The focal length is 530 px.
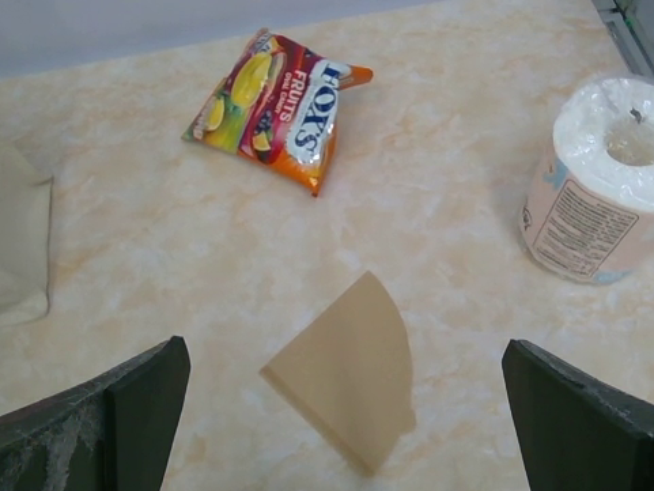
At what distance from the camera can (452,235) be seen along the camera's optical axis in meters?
0.442

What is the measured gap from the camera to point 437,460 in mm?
358

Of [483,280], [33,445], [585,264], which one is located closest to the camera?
[33,445]

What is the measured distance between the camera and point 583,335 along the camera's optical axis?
1.267 ft

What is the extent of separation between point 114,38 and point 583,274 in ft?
1.740

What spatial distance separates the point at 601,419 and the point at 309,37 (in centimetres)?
55.6

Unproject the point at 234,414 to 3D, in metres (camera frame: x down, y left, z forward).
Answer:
(0.125, 0.068, 0.393)

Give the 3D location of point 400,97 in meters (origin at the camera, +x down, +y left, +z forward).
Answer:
(-0.143, -0.072, 0.523)

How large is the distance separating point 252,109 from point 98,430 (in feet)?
1.355

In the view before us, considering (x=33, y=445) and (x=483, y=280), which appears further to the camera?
(x=483, y=280)

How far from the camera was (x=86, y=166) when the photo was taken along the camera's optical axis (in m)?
0.530

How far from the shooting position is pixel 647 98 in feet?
1.107

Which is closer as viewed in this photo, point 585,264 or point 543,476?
point 543,476

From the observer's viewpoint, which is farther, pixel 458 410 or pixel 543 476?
pixel 458 410

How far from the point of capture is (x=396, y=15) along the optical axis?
58.1cm

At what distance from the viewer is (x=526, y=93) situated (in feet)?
1.661

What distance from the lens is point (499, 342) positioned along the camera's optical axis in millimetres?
392

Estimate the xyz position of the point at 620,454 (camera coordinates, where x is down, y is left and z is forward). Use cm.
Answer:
(3.4, -4.8, 8.2)

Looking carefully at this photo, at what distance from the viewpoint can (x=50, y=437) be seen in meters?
0.083

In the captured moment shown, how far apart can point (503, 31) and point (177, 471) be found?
509 mm

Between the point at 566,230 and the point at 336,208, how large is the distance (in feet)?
0.629

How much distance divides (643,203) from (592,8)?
0.337m

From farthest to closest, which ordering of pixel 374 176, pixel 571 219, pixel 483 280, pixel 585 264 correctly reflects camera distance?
1. pixel 374 176
2. pixel 483 280
3. pixel 585 264
4. pixel 571 219
